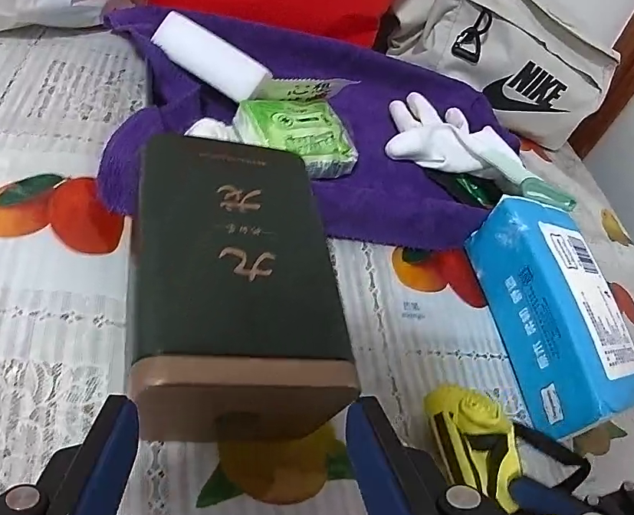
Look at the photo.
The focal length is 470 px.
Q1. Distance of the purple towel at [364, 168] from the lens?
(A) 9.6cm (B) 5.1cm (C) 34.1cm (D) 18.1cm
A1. (C)

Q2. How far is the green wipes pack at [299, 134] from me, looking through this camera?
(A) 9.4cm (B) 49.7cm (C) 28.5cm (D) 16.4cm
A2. (C)

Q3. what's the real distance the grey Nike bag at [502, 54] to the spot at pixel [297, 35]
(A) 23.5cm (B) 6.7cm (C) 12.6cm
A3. (A)

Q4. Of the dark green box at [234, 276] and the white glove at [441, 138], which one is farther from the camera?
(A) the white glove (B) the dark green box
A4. (A)

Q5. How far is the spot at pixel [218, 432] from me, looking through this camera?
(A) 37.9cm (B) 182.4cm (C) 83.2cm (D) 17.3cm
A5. (D)

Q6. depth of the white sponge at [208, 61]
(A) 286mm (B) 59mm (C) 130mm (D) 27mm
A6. (A)

